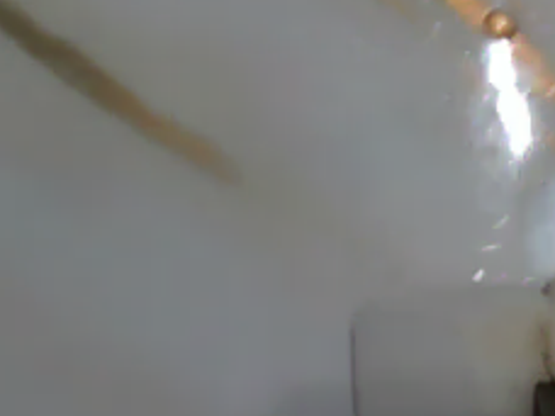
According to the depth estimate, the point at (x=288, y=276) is 228 mm from the camera.
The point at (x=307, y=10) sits 231 mm from the camera.
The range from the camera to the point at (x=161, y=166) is 233 mm.
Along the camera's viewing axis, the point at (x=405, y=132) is 227 mm out.
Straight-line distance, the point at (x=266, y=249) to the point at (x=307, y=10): 51 mm.
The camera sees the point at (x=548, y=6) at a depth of 224 mm.
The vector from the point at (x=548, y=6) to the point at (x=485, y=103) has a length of 25 mm.
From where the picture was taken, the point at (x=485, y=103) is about 225 mm away.
